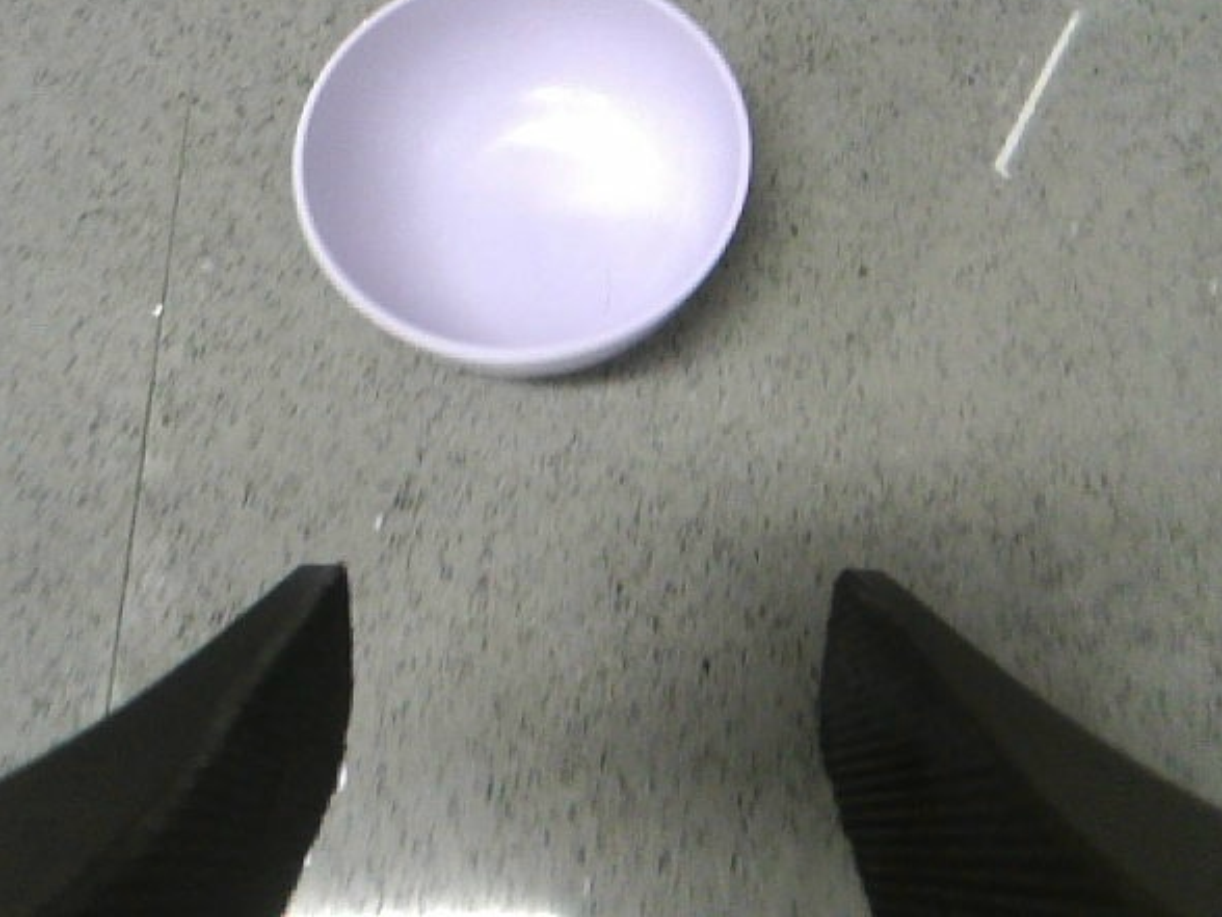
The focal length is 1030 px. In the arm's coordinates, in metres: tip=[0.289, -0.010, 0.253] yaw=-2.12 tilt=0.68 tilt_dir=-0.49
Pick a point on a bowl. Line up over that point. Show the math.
Bowl: pixel (520, 159)
Going straight down, the gripper lands at: (610, 686)
Offset right in the image ≈ -0.033 m
Offset up in the image ≈ 0.172 m
Image right, in the arm's axes = (cos(yaw), sin(yaw)) = (cos(-2.12), sin(-2.12)) = (-0.522, -0.853)
Image up, in the arm's axes = (-sin(yaw), cos(yaw)) = (0.853, -0.522)
Move = offset right × image right + offset up × image up = -0.033 × (-0.522, -0.853) + 0.172 × (0.853, -0.522) = (0.164, -0.062) m
Target = tip + move = (0.289, -0.010) + (0.164, -0.062) = (0.453, -0.072) m
Length of the move = √(0.164² + (-0.062)²) = 0.175 m
Lined up before moving (within 0.02 m)? 0.175 ≥ 0.02, so no
